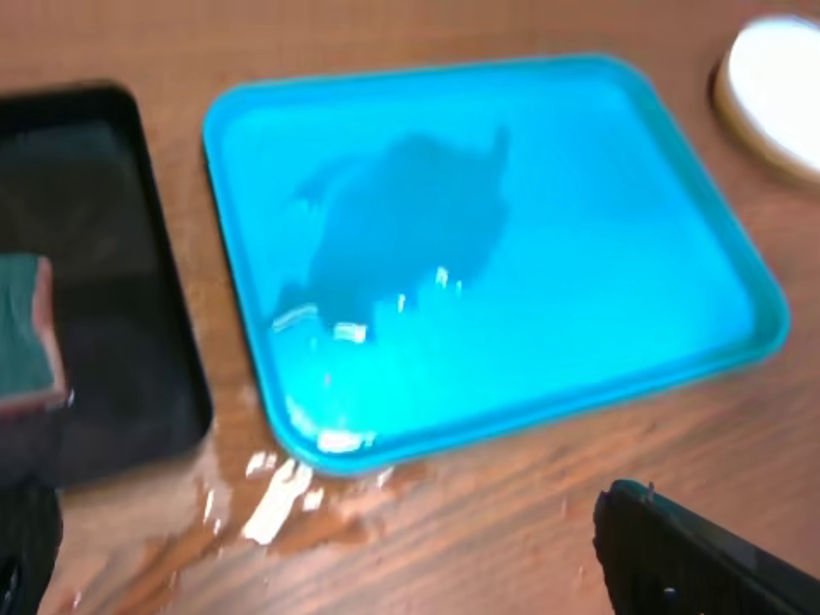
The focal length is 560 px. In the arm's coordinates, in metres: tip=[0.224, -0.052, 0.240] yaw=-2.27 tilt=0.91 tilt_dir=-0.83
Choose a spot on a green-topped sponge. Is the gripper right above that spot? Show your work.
Green-topped sponge: pixel (5, 335)
Going straight down, the gripper lands at: (254, 549)
Error right in the picture ≈ -0.151 m
Error up in the picture ≈ 0.111 m
Picture right, in the arm's axes = (cos(yaw), sin(yaw)) = (cos(-2.27), sin(-2.27)) = (-0.644, -0.765)
Picture up, in the arm's axes = (-sin(yaw), cos(yaw)) = (0.765, -0.644)
Move = error right · picture right + error up · picture up = -0.151 · (-0.644, -0.765) + 0.111 · (0.765, -0.644) = (0.182, 0.044) m
Target = tip + move = (0.224, -0.052) + (0.182, 0.044) = (0.406, -0.008) m
Length of the move = √(0.182² + 0.044²) = 0.187 m
Lined up (within 0.02 m)? 0.187 ≥ 0.02, so no
